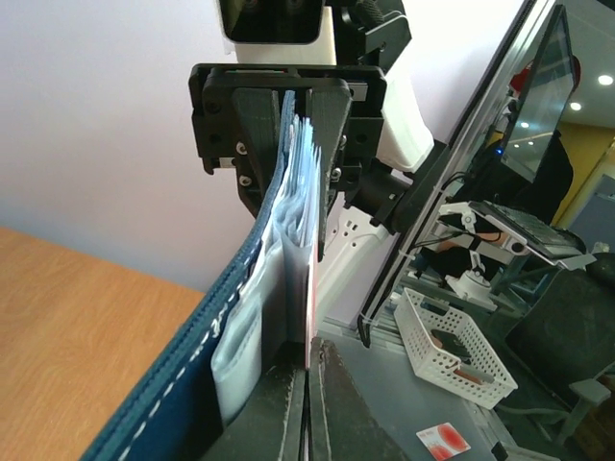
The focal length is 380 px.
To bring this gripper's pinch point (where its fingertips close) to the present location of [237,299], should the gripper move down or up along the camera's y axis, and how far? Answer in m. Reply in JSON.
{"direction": "up", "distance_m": 0.019}

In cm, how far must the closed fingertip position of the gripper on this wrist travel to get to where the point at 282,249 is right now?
3.0

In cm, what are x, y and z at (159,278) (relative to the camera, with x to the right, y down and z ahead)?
(-29.4, 10.2, 75.8)

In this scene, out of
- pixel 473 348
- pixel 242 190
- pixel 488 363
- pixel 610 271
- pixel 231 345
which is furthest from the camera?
pixel 610 271

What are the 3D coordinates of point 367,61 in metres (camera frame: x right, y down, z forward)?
(0.046, -0.120, 0.271)

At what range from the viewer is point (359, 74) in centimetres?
19.2

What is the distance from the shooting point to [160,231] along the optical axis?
75.7 cm

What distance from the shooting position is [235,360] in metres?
0.070

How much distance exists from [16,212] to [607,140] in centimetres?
445.7

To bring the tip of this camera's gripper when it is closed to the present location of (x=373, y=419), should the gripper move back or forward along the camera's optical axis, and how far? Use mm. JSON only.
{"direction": "back", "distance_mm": 36}

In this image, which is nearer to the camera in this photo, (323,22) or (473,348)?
(323,22)

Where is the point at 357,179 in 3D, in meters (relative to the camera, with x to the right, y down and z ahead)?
(0.031, -0.029, 0.221)

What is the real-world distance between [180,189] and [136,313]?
0.243 m

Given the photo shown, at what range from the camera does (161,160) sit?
710 mm

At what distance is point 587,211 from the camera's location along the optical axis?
11.095 ft

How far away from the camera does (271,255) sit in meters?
0.087

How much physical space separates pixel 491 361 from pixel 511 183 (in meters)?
0.414

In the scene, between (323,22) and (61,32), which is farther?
(61,32)

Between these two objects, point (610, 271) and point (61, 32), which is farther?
point (610, 271)

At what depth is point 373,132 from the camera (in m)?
0.207

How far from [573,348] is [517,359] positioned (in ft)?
0.963

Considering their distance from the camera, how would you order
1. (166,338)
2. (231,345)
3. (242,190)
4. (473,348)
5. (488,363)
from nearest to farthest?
1. (231,345)
2. (242,190)
3. (166,338)
4. (488,363)
5. (473,348)

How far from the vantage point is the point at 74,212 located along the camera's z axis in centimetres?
72.6

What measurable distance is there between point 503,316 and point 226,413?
2.547 m

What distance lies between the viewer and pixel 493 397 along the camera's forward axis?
2.607ft

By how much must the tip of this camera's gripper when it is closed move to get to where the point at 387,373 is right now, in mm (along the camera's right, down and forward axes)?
(172, 267, 680)

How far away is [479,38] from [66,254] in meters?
0.867
